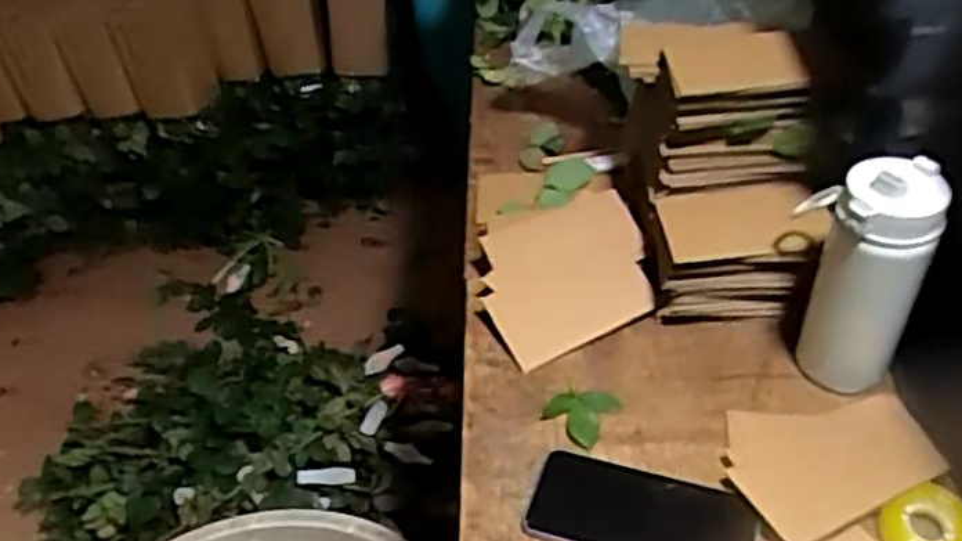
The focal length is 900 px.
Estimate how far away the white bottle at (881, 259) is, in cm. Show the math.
Endpoints: (924, 155), (829, 390)
Physical size ≈ 19.3 cm
Apparent size = √((924 - 829)² + (390 - 155)²) = 253 px
Depth = focal length × physical size / apparent size = 900 × 19.3 / 253 = 68.7 cm
